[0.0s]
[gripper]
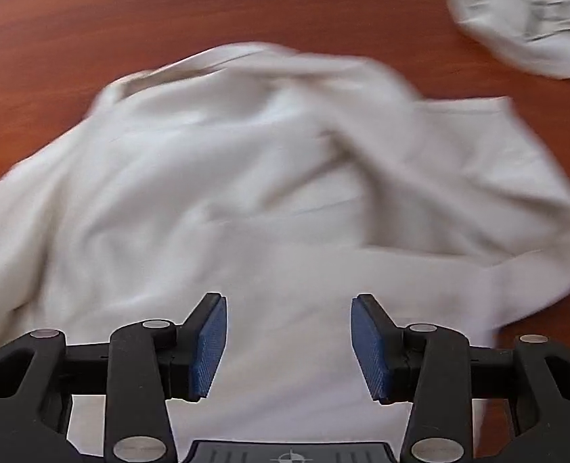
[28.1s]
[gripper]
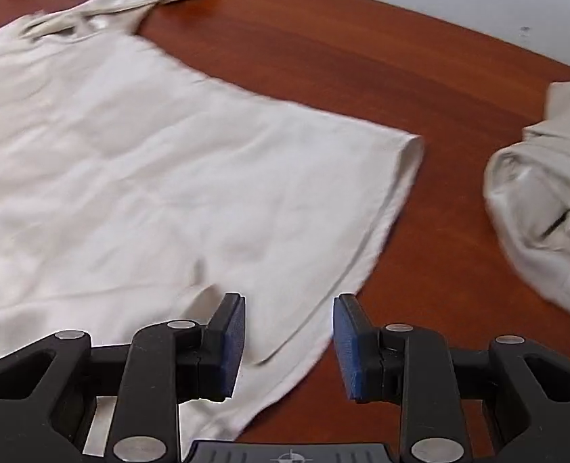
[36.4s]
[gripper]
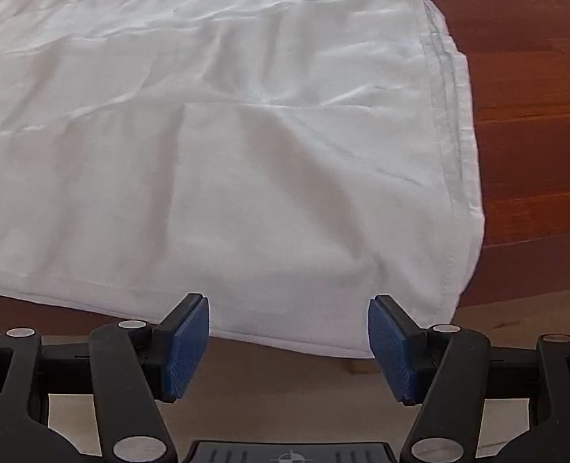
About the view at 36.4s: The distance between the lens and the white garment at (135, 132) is 11 inches.
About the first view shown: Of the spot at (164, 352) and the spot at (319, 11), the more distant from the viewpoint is the spot at (319, 11).
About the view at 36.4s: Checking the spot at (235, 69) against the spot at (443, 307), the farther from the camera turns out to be the spot at (235, 69).
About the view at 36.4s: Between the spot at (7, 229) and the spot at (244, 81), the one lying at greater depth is the spot at (244, 81).
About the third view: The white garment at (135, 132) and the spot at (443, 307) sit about 7 inches from each other.
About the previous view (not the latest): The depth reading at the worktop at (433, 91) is 16 inches.
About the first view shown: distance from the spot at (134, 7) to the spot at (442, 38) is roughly 12 inches
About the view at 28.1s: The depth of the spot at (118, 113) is 17 inches.
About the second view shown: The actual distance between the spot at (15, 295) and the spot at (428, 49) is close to 17 inches.
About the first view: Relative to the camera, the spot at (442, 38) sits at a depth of 14 inches.
